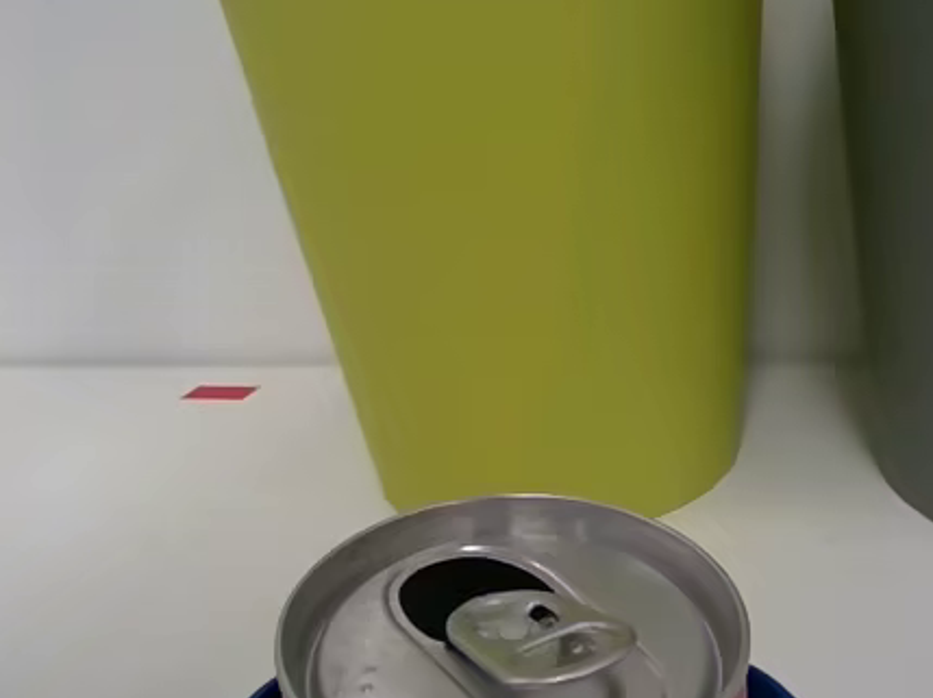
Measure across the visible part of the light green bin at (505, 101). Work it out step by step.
Actual size ≈ 16.7 cm
Edge pixels: (264, 129), (755, 138)
Size in pixels = √((755 - 264)² + (138 - 129)²) = 491 px
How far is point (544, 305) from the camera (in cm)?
27.1
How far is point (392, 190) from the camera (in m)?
0.262
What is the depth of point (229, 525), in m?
0.356
